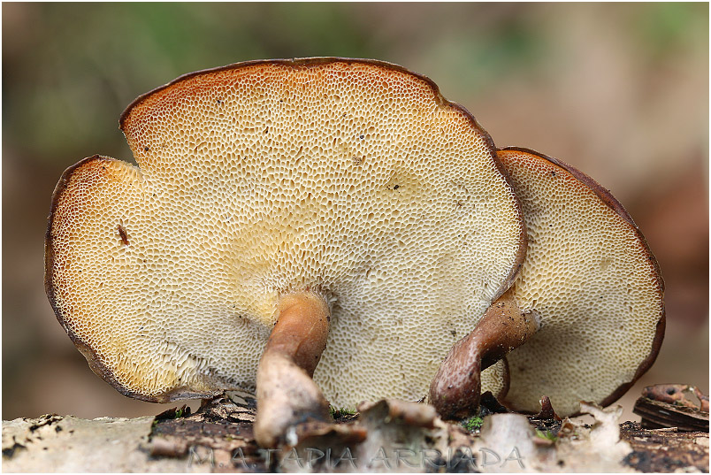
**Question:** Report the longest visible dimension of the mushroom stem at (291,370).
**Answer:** about 0.013 metres

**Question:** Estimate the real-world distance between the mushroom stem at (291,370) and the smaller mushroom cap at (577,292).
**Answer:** about 0.032 metres

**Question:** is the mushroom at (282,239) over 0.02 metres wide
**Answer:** yes

